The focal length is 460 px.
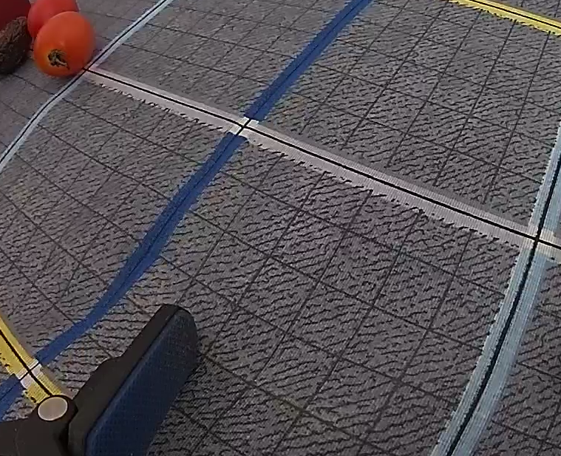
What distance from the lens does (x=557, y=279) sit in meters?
0.108

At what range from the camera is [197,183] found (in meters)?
0.150

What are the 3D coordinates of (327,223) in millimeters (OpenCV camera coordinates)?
(14, -1, 132)

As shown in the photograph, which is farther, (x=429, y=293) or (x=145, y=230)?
(x=145, y=230)

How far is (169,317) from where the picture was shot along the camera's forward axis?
0.108m

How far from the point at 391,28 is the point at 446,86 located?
4.2cm

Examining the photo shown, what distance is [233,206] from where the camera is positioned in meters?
0.142

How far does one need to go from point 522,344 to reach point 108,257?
4.95 inches

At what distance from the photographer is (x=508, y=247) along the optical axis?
116mm

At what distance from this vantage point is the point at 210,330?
0.403 ft

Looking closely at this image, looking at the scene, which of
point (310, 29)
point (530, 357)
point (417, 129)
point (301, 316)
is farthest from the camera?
point (310, 29)

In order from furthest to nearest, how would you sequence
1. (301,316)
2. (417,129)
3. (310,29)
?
1. (310,29)
2. (417,129)
3. (301,316)

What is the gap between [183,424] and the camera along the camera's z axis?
0.111 meters

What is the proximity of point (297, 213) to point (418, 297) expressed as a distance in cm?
4.4

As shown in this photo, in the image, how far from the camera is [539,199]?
4.76 inches

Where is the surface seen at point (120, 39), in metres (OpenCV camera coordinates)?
(-0.087, -0.092, 0.210)

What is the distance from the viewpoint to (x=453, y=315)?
11.1 cm

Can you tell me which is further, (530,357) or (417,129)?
(417,129)

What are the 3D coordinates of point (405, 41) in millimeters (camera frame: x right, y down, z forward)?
(49, -75, 168)

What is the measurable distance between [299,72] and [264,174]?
4.9 centimetres

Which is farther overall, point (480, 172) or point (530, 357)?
point (480, 172)

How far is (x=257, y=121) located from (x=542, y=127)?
10.1 cm

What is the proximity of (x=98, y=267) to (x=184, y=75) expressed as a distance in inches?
3.47
